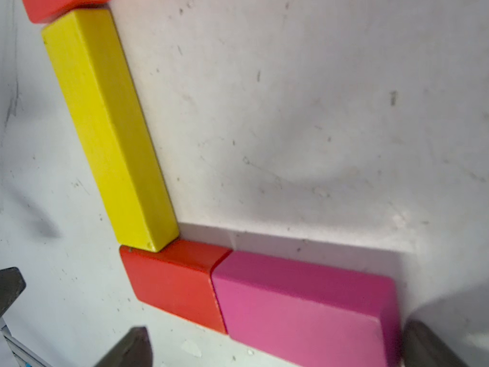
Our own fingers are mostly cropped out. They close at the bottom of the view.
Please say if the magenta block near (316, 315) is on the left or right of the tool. right
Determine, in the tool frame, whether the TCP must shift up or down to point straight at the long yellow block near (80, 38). up
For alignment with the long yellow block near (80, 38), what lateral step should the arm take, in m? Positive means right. -0.068
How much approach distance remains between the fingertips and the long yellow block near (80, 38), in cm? 5.4
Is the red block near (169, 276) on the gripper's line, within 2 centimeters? no
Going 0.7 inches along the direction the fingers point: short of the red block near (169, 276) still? yes
